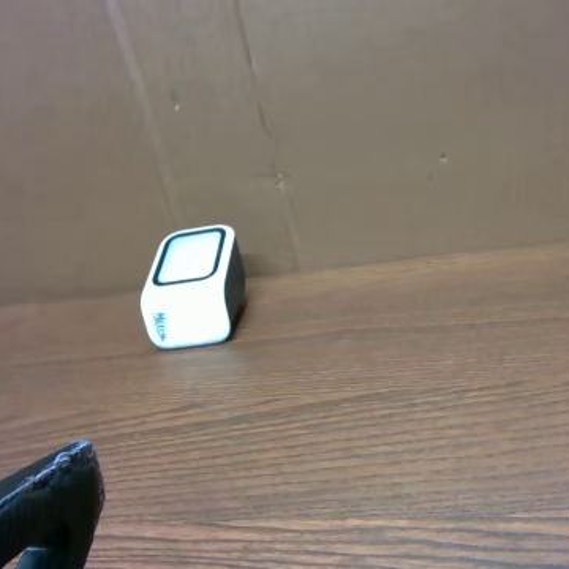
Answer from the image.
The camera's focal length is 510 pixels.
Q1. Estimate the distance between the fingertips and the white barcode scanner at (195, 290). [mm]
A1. 444mm

